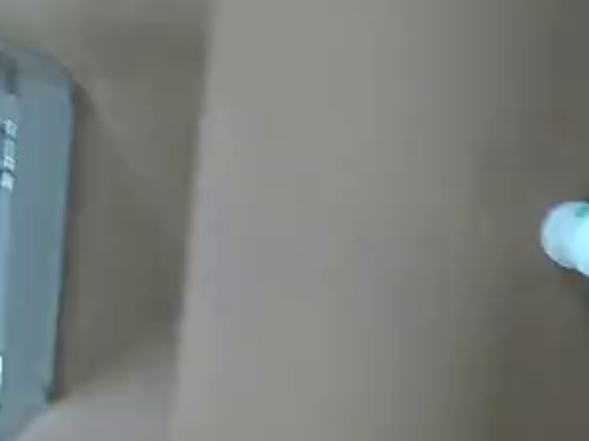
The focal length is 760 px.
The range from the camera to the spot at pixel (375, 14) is 0.524 meters.
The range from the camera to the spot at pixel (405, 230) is 0.535 meters.
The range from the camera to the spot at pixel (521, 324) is 0.538 meters.
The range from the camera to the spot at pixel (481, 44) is 0.524 meters.
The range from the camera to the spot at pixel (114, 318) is 0.546 meters.
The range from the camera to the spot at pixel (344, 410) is 0.547 meters.
